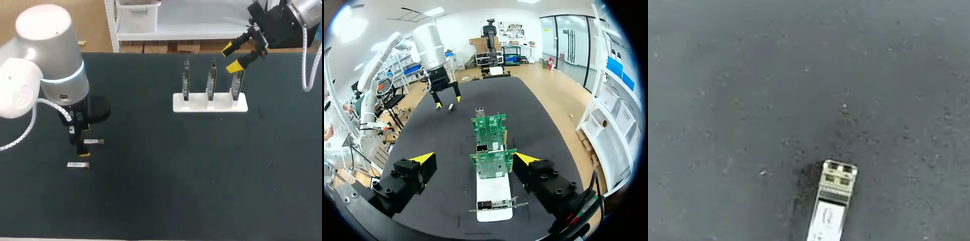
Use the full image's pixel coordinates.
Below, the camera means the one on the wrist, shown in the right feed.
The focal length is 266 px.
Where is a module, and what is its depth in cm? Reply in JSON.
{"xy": [827, 223], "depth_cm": 11.3}
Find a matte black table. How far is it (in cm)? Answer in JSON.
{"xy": [855, 13], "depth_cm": 11.9}
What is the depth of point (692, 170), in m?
0.12
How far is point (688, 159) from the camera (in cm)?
12.4
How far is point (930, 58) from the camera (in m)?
0.12
